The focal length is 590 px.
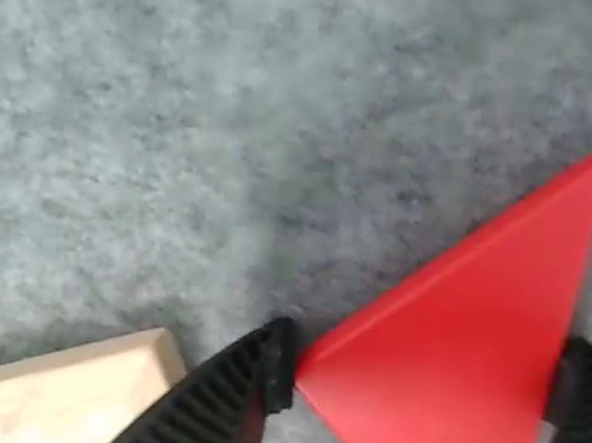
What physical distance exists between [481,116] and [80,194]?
81 mm

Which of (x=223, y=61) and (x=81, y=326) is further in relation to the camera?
(x=81, y=326)

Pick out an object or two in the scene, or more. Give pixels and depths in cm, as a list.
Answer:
- red triangle (467, 352): 11.4 cm

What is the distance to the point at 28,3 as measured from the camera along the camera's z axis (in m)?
0.114

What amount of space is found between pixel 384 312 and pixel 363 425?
0.026 m

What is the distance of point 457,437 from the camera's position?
0.392 ft

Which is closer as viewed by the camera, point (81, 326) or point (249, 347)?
point (249, 347)

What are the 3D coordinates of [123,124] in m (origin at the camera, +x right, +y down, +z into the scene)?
(-0.033, -0.019, 0.117)

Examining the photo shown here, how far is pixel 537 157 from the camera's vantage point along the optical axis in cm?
10.5

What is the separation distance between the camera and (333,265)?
11.7cm

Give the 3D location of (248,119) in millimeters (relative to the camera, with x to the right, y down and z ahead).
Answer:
(-9, -19, 112)

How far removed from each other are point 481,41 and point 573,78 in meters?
0.017

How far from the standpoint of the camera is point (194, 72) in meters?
0.112

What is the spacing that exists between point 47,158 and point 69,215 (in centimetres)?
1.2

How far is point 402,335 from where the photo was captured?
0.115 meters

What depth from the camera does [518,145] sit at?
10.6cm

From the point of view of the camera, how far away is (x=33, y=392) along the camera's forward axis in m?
0.128

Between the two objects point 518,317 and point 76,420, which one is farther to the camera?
point 76,420
